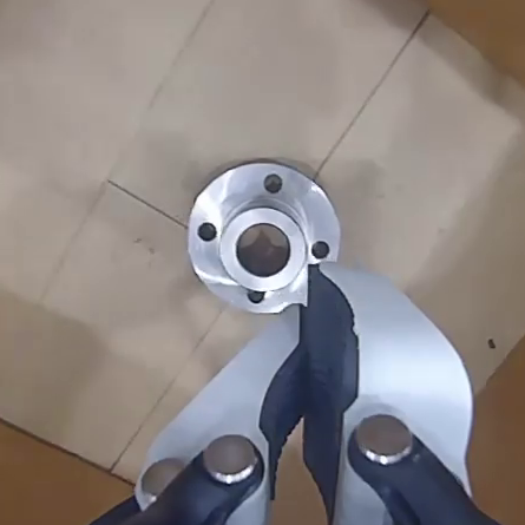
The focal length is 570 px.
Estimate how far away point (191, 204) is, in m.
0.205
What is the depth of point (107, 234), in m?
0.205
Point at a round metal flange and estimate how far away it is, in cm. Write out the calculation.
Pixel: (264, 220)
Endpoints: (216, 293), (307, 176)
Apparent span = sqrt((307 - 216)^2 + (293 - 176)^2) = 148 px
Physical span: about 5.4 cm
Depth = focal length * physical span / apparent span = 570 * 5.4 / 148 = 20.8 cm
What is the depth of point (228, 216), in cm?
20.0
